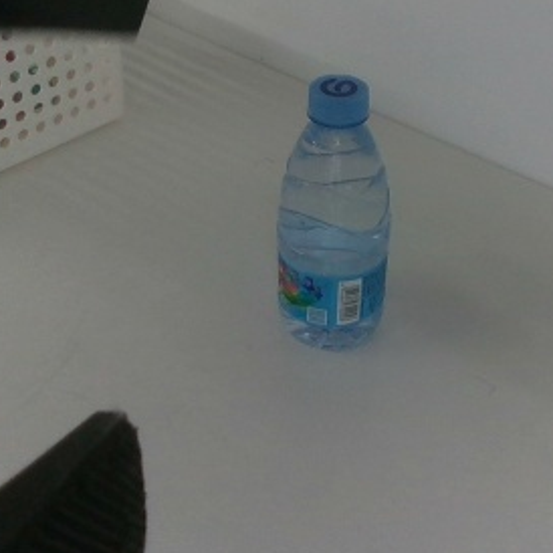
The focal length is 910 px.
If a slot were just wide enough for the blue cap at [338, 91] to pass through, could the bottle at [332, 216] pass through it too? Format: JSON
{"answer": "no"}
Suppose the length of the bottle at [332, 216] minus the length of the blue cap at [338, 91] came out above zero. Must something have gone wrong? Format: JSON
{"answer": "no"}
